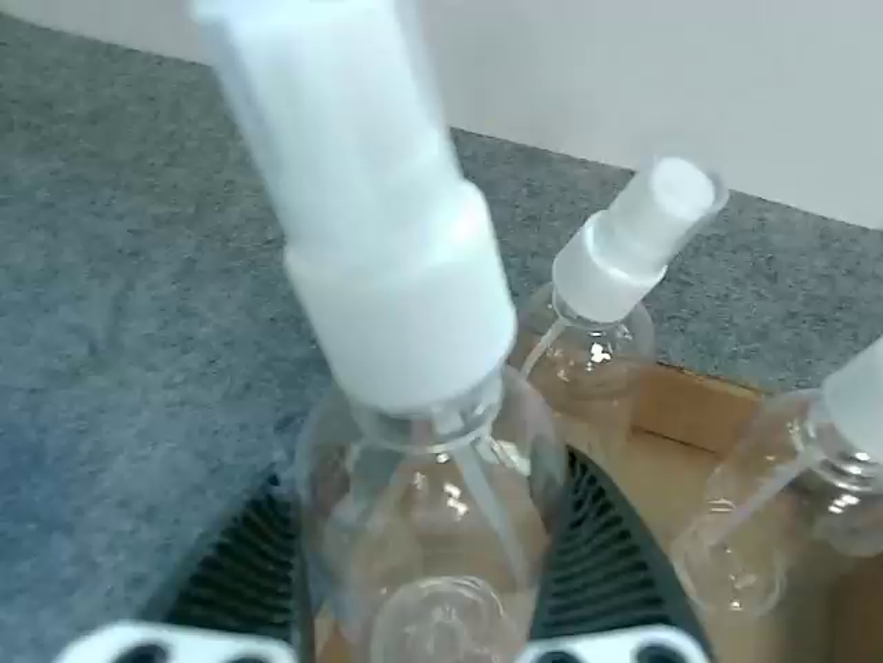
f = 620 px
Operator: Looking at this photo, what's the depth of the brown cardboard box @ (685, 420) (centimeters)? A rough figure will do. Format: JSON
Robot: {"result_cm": 23}
